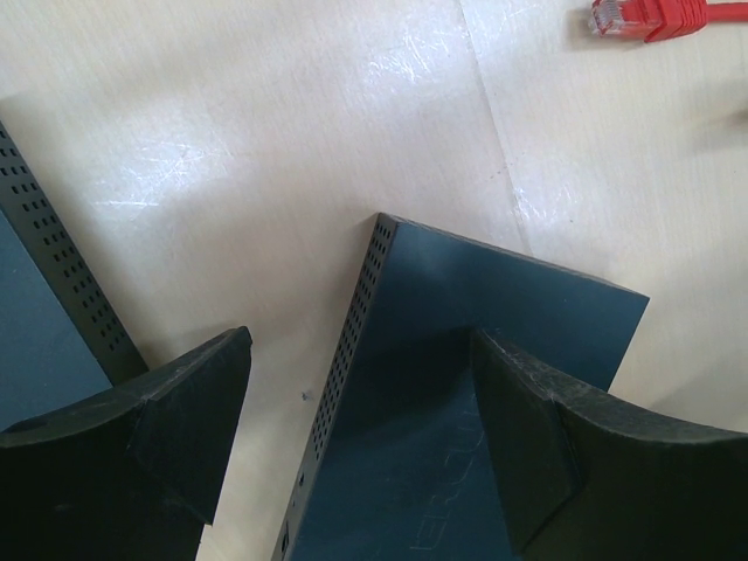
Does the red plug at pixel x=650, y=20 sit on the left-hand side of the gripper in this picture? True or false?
false

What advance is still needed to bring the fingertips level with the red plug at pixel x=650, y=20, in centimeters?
I'd say 6.9 cm.

